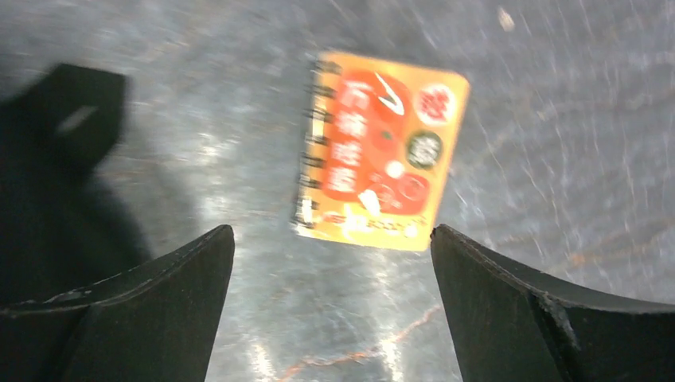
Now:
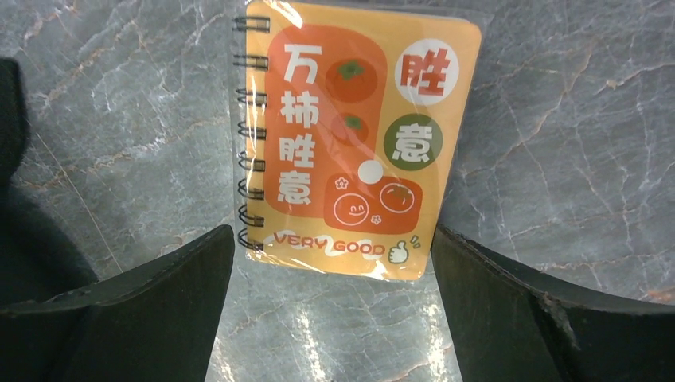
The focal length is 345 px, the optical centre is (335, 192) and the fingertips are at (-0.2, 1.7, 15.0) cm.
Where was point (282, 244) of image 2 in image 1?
[328, 222]
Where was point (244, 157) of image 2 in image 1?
[306, 157]
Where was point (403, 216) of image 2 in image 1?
[415, 201]
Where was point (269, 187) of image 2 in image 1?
[324, 179]
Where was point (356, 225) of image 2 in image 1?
[383, 208]
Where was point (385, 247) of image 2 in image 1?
[402, 225]
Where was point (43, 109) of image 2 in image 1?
[142, 114]
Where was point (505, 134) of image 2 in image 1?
[479, 146]
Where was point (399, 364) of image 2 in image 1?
[400, 323]
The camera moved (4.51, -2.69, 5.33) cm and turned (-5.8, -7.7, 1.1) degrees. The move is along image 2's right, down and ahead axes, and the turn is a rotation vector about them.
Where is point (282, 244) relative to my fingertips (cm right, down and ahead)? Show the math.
Match in image 1: (328, 222)
Lens distortion: small
With the camera's turn undone = (328, 222) rotated by (5.8, 7.7, -1.1) degrees = (375, 187)
Parallax in x = 375 − 282 = 93 px
Pixels from centre = 375 − 335 = 40 px
Depth = (focal length × move right − pixels from centre × move ahead) ÷ parallax = (345 × 4.51 − 40 × 5.33) ÷ 93 = (1555.95 − 213.2) ÷ 93 = 1342.75 ÷ 93 = 14.4 cm
Right of the camera = (x − centre x) × depth ÷ focal length = (282 − 335) × 14.4 ÷ 345 = -2.2 cm
Down from the camera = (y − centre y) × depth ÷ focal length = (244 − 192) × 14.4 ÷ 345 = 2.2 cm
From the fingertips = (right, down, depth) − fingertips = (-2.2, 2.2, 14.4) − (-0.2, 1.7, 15.0) = (-2.0, 0.5, -0.6) cm
Between the fingers? maybe
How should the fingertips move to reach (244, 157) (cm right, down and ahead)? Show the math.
Match in image 1: (306, 157)
Lens distortion: small
With the camera's turn undone = (306, 157) rotated by (5.8, 7.7, -1.1) degrees = (351, 121)
Parallax in x = 351 − 244 = 107 px
Pixels from centre = 351 − 335 = 16 px
Depth = (focal length × move right − pixels from centre × move ahead) ÷ parallax = (345 × 4.51 − 16 × 5.33) ÷ 107 = (1555.95 − 85.28) ÷ 107 = 1470.67 ÷ 107 = 13.7 cm
Right of the camera = (x − centre x) × depth ÷ focal length = (244 − 335) × 13.7 ÷ 345 = -3.6 cm
Down from the camera = (y − centre y) × depth ÷ focal length = (157 − 192) × 13.7 ÷ 345 = -1.4 cm
From the fingertips = (right, down, depth) − fingertips = (-3.6, -1.4, 13.7) − (-0.2, 1.7, 15.0) = (-3.4, -3.1, -1.3) cm
Between the fingers? no
